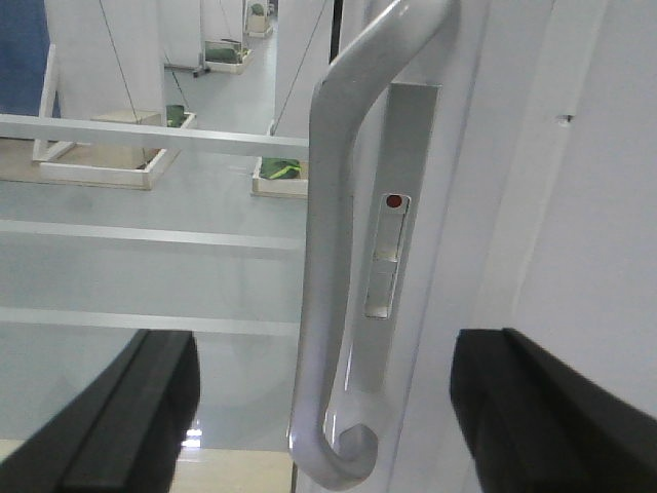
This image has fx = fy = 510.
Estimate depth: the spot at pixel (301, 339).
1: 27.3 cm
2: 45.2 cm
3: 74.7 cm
1
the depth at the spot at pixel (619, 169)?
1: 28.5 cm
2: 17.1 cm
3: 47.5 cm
1
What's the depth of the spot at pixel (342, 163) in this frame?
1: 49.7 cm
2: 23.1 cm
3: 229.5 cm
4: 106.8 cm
2
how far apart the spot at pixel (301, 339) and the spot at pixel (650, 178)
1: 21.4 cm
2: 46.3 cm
1
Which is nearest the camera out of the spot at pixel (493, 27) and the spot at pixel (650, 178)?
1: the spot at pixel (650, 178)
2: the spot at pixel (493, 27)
2
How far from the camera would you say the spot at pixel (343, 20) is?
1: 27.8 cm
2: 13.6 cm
1
